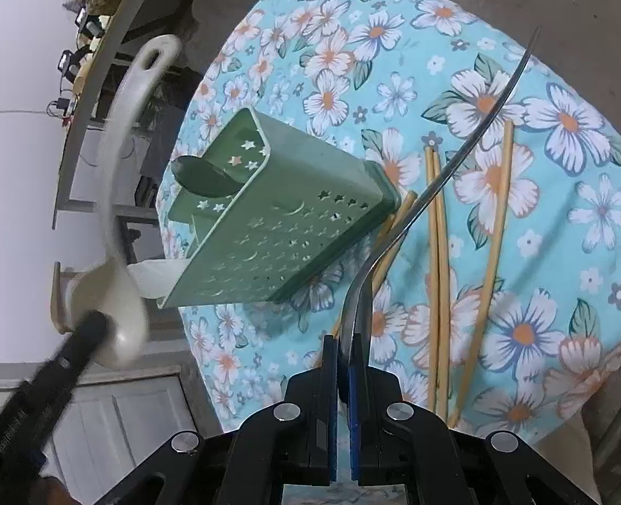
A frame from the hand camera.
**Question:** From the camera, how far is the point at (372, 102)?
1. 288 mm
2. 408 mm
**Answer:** 1

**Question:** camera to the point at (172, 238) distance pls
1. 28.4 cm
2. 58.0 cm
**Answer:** 2

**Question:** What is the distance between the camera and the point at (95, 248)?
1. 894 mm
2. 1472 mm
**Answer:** 2

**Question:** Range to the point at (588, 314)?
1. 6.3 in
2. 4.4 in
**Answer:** 1

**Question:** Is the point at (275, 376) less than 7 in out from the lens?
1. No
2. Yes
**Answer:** 1

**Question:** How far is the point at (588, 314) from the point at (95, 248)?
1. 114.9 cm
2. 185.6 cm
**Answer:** 2

